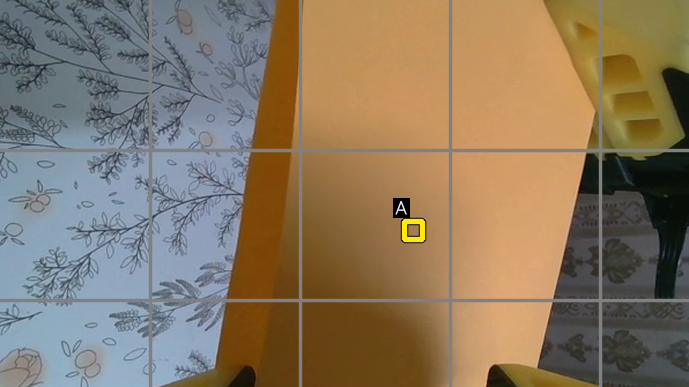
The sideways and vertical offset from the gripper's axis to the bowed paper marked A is 9 millimetres right and 28 millimetres up.
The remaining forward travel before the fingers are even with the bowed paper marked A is 16 millimetres.
